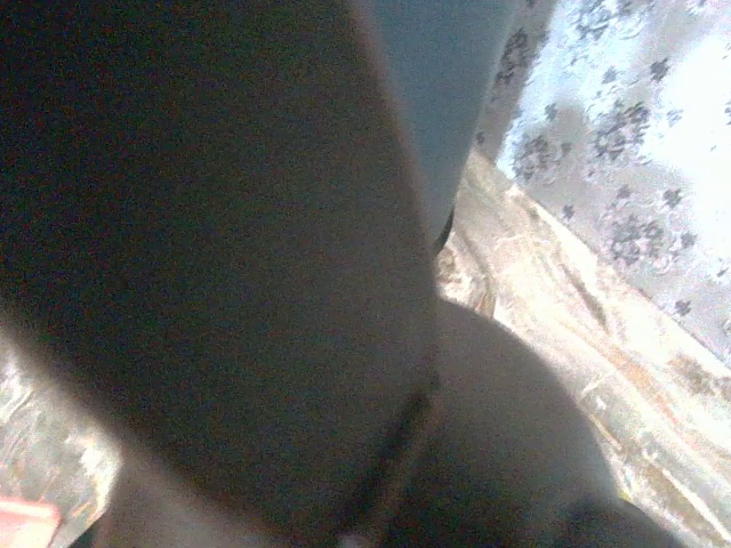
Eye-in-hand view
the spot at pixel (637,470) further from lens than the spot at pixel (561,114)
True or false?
False.

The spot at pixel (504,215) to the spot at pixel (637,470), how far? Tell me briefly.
It's about 8.7 in.

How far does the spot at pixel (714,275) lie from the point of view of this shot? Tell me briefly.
About 12.2 in from the camera.

